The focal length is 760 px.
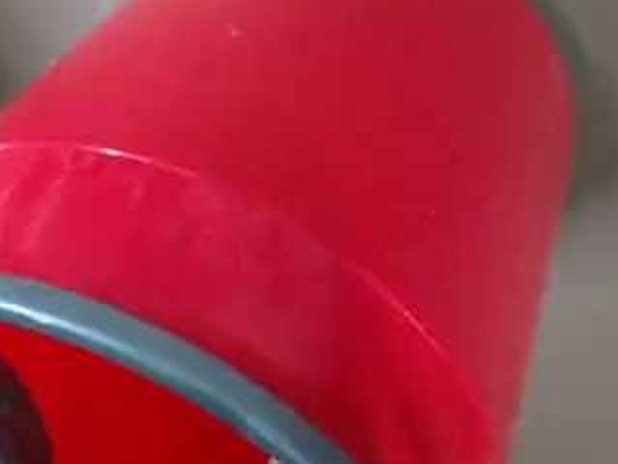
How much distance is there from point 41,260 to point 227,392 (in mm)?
41

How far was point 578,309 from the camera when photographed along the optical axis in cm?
34.7

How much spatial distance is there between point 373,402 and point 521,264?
0.070 m

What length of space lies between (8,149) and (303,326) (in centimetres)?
7.1

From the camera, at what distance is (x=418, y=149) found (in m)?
0.174

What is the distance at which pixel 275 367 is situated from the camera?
0.419 ft

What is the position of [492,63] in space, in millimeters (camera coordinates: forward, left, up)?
(215, -49, 45)

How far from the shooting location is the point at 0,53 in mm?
367

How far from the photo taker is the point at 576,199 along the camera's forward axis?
315 millimetres

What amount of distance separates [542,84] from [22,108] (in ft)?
0.493

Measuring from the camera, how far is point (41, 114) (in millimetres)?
160

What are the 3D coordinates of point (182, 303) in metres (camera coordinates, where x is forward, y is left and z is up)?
(0.128, 0.022, -0.012)

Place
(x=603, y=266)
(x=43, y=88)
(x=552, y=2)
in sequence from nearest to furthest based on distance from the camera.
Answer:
1. (x=43, y=88)
2. (x=552, y=2)
3. (x=603, y=266)

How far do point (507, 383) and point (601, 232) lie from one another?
17.2cm

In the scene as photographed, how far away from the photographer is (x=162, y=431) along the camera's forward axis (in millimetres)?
244

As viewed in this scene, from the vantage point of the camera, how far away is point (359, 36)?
0.631 ft

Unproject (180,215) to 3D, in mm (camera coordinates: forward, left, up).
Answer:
(137, 24, 3)

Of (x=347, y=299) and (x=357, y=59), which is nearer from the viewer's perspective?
(x=347, y=299)

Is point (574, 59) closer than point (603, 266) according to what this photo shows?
Yes

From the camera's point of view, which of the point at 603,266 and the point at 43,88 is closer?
the point at 43,88

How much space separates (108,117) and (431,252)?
7.1 cm

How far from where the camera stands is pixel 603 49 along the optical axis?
10.90 inches

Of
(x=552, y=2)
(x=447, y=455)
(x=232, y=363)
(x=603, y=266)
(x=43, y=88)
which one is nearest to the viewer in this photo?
(x=232, y=363)
